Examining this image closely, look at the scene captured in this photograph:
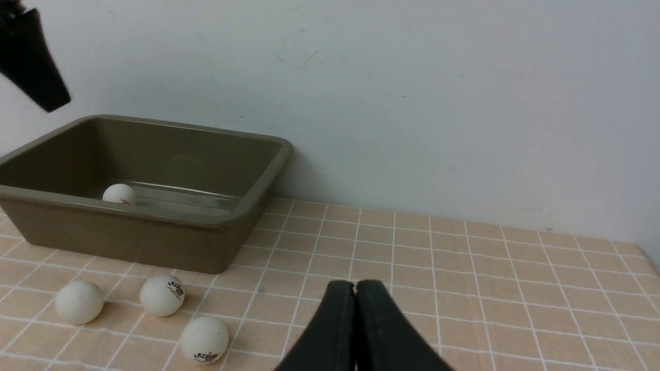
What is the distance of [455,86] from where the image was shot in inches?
22.24

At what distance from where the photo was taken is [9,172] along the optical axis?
0.518 metres

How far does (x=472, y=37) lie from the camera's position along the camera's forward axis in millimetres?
533

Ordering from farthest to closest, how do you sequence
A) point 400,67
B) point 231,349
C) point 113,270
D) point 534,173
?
1. point 534,173
2. point 400,67
3. point 113,270
4. point 231,349

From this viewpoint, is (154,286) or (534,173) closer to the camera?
(154,286)

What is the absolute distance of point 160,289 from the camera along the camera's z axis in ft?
1.444

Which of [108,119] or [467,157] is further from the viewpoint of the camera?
[108,119]

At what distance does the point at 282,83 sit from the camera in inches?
23.65

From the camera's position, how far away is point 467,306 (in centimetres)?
50.1

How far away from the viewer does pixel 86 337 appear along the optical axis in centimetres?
43.1

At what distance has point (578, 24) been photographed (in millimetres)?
508

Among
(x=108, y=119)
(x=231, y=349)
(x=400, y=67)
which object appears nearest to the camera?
(x=231, y=349)

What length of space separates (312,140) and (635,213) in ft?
1.422

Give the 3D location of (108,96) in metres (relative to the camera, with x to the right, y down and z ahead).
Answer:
(-0.323, -0.137, 0.656)

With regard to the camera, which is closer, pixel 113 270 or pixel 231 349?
pixel 231 349

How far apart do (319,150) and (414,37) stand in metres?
0.195

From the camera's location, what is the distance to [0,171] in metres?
0.509

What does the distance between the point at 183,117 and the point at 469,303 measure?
0.447m

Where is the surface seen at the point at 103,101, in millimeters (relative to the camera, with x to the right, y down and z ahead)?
(-333, -130, 663)

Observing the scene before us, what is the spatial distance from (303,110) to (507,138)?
0.262m

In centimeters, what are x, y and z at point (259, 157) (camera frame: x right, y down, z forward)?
(-11.0, -5.0, 63.9)

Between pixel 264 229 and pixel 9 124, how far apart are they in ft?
1.449

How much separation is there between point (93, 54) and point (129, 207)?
0.919ft
